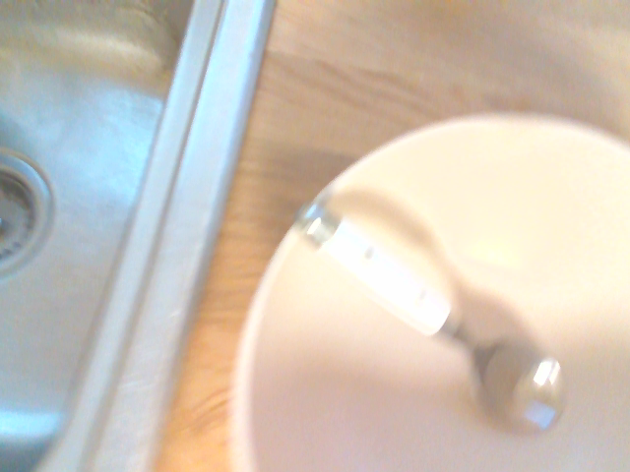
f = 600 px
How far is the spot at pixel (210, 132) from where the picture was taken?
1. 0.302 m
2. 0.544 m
1. 0.302 m
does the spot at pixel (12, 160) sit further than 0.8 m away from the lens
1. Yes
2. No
2. No
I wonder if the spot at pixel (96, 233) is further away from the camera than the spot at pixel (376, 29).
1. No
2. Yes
2. Yes
